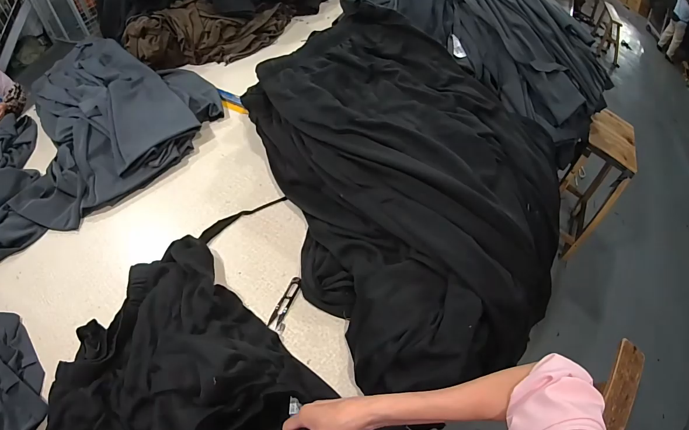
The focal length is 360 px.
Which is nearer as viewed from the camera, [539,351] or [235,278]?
[235,278]

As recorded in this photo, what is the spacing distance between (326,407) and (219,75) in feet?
3.35

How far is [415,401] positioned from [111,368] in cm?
48.7

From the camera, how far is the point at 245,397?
0.44 metres

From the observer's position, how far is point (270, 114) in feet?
2.30

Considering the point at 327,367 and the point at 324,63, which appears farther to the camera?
the point at 324,63

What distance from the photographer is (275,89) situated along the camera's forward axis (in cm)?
64.2

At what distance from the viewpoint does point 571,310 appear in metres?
1.32

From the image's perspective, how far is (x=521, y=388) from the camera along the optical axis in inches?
11.34

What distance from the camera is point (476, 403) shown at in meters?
0.30

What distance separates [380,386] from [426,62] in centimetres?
63.0

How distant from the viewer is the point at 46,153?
0.83 metres

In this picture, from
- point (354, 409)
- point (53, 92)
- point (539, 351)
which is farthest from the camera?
point (539, 351)

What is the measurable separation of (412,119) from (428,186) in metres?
0.15

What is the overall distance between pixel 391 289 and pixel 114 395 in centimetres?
47.7

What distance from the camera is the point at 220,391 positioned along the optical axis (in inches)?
16.64

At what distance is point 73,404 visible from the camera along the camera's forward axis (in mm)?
404

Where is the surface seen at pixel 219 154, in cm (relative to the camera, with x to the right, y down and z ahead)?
(-29.9, -15.1, 83.0)

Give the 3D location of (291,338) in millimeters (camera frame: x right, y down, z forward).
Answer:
(-82, 202, 562)

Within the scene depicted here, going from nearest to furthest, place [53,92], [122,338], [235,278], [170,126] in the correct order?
[122,338]
[235,278]
[170,126]
[53,92]

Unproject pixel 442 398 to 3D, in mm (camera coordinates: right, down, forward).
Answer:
(105, 174, 312)

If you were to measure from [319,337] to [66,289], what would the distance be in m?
0.57
